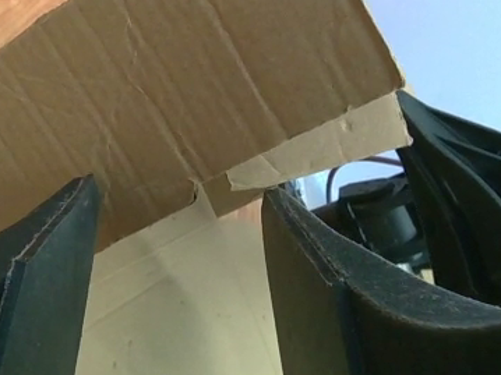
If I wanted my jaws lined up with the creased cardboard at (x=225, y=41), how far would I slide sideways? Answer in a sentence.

The left/right gap between the gripper fingers and the creased cardboard at (x=225, y=41) measures 1.1 cm to the right.

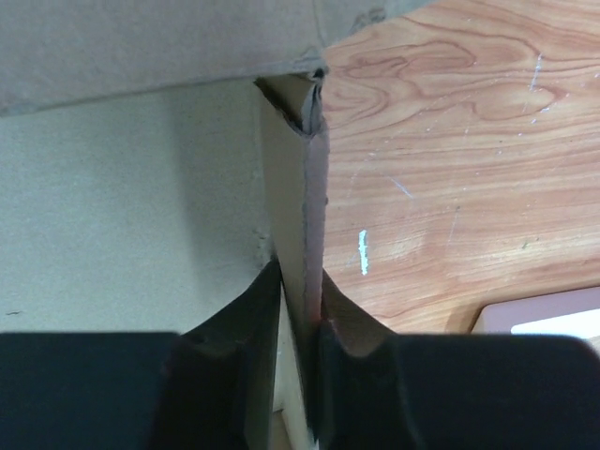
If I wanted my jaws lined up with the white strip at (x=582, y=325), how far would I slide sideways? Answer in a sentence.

The left/right gap between the gripper fingers and the white strip at (x=582, y=325) measures 19.6 cm to the right.

